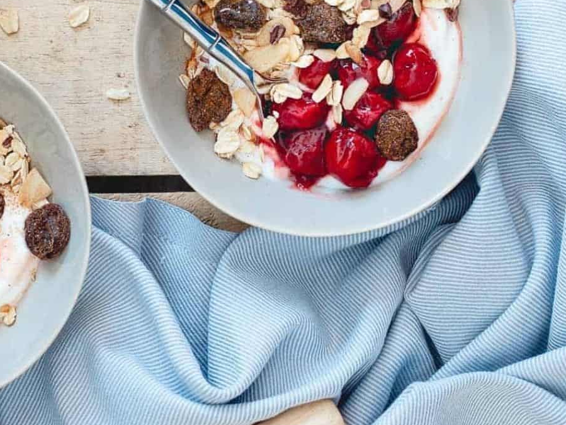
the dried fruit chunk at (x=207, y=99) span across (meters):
0.02
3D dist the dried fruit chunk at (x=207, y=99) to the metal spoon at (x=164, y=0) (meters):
0.05
